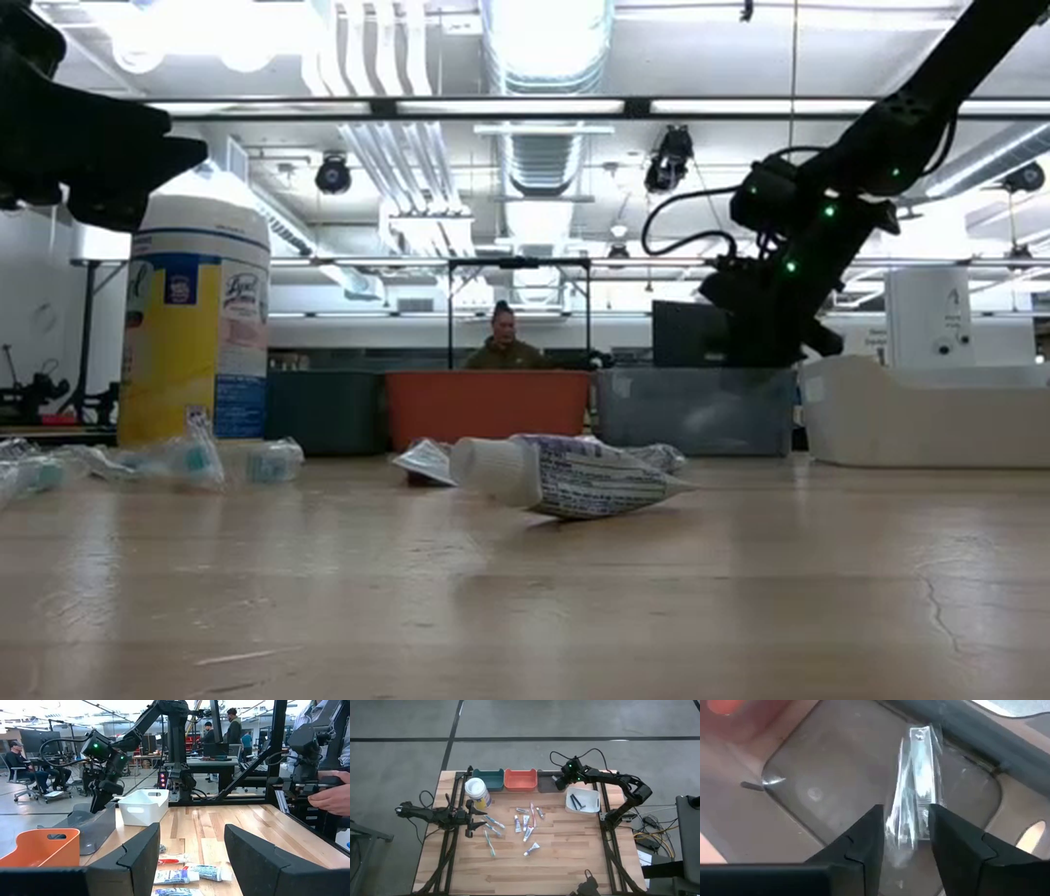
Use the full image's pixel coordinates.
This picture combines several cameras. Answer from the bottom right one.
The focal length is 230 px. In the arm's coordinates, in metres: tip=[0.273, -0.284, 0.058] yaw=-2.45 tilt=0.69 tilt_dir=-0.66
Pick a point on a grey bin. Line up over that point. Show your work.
Grey bin: pixel (841, 786)
Going straight down, the gripper lands at: (917, 827)
Gap right in the image ≈ -0.062 m
Gap up in the image ≈ 0.035 m
Image right, in the arm's axes = (cos(yaw), sin(yaw)) = (cos(-2.45), sin(-2.45)) = (-0.770, -0.638)
Image up, in the arm's axes = (-sin(yaw), cos(yaw)) = (0.638, -0.770)
Move = gap right * image right + gap up * image up = -0.062 * (-0.770, -0.638) + 0.035 * (0.638, -0.770) = (0.070, 0.013) m
New position = tip + move = (0.273, -0.284) + (0.070, 0.013) = (0.343, -0.271) m
Length of the move = sqrt(0.070^2 + 0.013^2) = 0.071 m
Lined up before moving (within 0.02 m)? 0.071 >= 0.02, so no
